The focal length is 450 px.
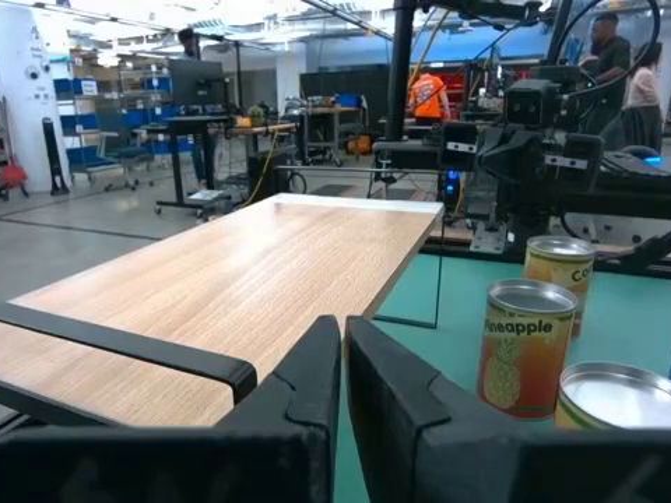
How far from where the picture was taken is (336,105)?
518.7 cm

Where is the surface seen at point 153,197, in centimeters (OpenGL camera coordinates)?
(-202.1, 59.4, -485.9)

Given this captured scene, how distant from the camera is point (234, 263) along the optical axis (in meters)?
0.311

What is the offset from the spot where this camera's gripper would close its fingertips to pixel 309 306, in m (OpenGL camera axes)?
(-0.016, -0.010, -0.134)

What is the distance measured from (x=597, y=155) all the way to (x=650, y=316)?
0.208 metres

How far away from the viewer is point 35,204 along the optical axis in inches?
185.08

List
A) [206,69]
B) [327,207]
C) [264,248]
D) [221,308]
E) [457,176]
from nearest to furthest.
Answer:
1. [221,308]
2. [264,248]
3. [327,207]
4. [457,176]
5. [206,69]

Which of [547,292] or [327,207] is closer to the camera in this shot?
[547,292]

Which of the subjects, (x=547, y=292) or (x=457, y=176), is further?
(x=457, y=176)

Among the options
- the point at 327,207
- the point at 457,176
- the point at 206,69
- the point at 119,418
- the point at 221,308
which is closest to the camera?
the point at 119,418

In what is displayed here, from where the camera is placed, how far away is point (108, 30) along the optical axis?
16.540 feet

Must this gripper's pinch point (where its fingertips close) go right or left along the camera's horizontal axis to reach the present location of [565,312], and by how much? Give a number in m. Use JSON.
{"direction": "right", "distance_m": 0.170}

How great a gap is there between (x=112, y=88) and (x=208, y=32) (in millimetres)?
1322

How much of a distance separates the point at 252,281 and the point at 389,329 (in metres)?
0.280

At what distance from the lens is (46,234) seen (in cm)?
373.3

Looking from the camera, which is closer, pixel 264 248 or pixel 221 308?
pixel 221 308

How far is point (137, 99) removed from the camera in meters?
5.197

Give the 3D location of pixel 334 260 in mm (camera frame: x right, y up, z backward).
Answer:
(-1, -6, -318)

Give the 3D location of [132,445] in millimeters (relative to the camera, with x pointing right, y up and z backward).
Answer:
(-16, -15, -34)

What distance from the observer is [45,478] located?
34 mm

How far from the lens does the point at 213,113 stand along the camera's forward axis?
4.309 m

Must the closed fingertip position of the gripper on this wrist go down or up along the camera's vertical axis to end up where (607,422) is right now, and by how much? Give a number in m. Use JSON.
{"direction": "down", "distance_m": 0.063}

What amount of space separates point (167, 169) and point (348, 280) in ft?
18.442

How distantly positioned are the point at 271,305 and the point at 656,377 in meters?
0.220

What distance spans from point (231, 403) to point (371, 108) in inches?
210.02

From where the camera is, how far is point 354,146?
17.433ft

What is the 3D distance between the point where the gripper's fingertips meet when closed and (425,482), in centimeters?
5.5
